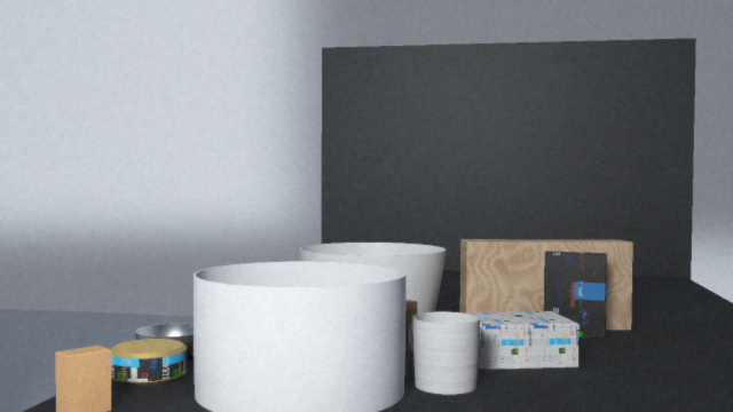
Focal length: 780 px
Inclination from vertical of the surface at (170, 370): 0 degrees
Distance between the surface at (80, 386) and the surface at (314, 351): 0.22 m
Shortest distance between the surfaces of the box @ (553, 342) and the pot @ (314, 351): 0.11 m
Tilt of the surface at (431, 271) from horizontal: 81 degrees
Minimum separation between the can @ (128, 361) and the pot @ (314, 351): 0.03 m
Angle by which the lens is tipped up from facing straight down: 88 degrees
